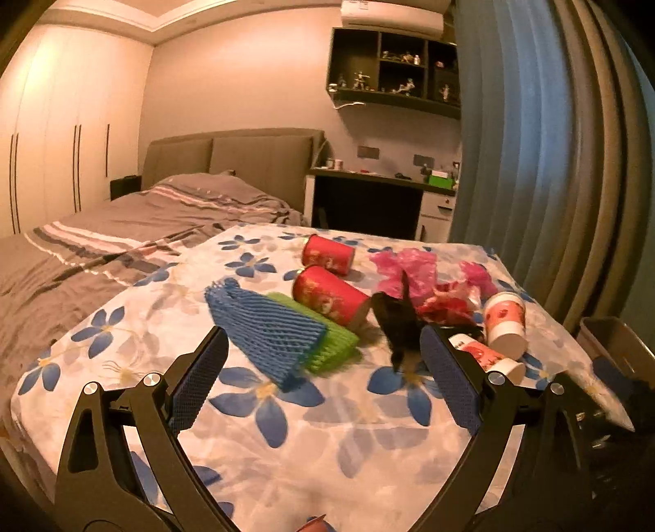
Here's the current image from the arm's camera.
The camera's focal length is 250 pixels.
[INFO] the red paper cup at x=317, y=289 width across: 0.049 m
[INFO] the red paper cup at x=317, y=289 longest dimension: 0.095 m
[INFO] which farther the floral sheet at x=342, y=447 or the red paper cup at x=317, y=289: The red paper cup
